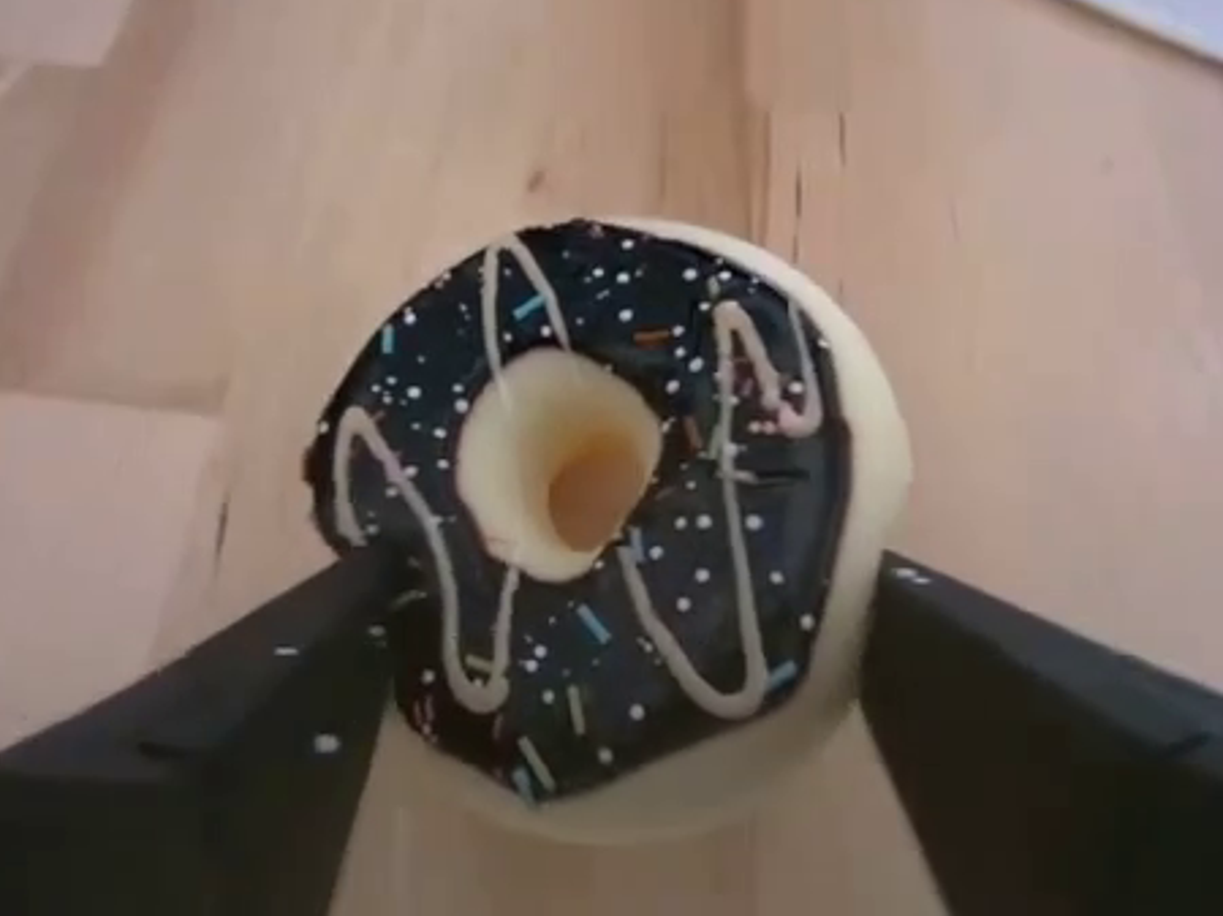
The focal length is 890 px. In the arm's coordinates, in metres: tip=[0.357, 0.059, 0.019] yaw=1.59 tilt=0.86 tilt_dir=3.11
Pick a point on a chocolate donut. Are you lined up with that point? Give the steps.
Chocolate donut: at (607, 428)
Going straight down, the gripper lands at: (628, 584)
Gap right in the picture ≈ -0.004 m
Gap up in the picture ≈ 0.015 m
Picture right, in the arm's axes = (cos(yaw), sin(yaw)) = (cos(1.59), sin(1.59)) = (-0.019, 1.000)
Picture up, in the arm's axes = (-sin(yaw), cos(yaw)) = (-1.000, -0.019)
Move = gap right × picture right + gap up × picture up = -0.004 × (-0.019, 1.000) + 0.015 × (-1.000, -0.019) = (-0.015, -0.004) m
Goal = tip + move = (0.357, 0.059) + (-0.015, -0.004) = (0.342, 0.055) m
Length of the move = √((-0.015)² + (-0.004)²) = 0.016 m
Lined up (within 0.02 m)? 0.016 < 0.02, so yes
